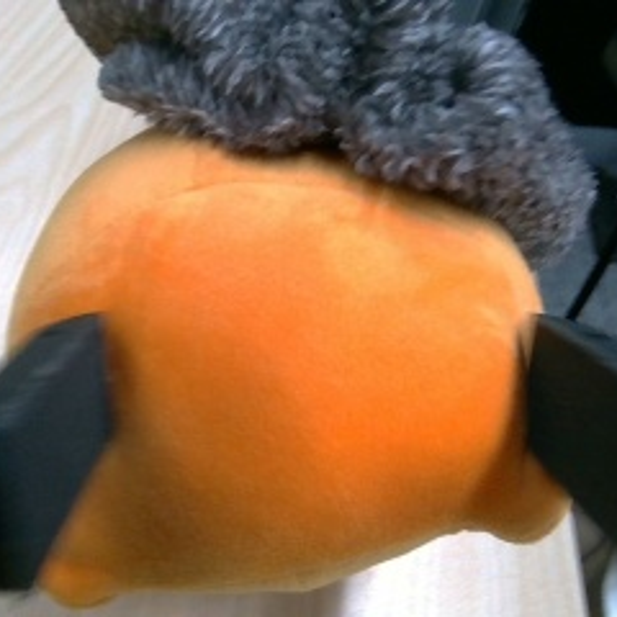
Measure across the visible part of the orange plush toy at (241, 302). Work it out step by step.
Actual size ≈ 8.6 cm
Endpoints: (19, 302), (538, 302)
Size in pixels = 538 - 19 = 519 px
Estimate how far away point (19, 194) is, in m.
0.241
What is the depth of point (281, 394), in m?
0.082
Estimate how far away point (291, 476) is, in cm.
8.3
